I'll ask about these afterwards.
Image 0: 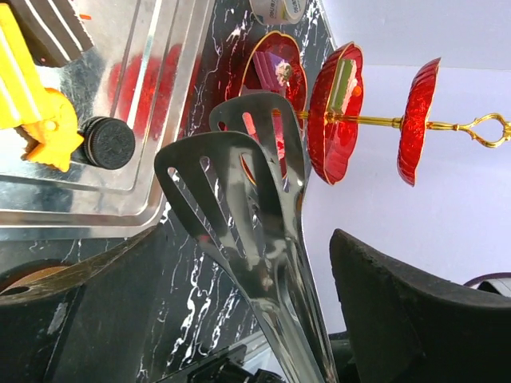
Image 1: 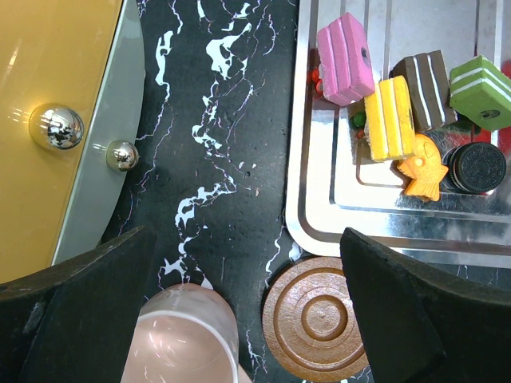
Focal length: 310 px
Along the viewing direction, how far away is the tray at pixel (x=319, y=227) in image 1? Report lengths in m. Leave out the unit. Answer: 0.283
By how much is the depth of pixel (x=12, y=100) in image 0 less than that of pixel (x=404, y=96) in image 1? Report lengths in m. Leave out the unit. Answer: 0.067
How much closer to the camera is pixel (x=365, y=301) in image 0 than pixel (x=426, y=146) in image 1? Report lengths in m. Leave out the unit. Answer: 0.172
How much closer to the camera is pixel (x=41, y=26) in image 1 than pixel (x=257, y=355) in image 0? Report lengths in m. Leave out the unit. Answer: 0.616
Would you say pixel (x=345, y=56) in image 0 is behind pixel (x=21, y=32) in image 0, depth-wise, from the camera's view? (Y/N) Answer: Y
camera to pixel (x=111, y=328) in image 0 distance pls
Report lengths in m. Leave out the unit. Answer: 0.088
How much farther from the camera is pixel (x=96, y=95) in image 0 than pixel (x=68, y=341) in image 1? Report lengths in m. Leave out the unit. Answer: 0.183
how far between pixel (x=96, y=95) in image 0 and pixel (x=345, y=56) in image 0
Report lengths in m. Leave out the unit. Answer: 0.300
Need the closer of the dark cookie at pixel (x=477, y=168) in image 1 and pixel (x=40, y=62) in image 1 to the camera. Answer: pixel (x=40, y=62) in image 1
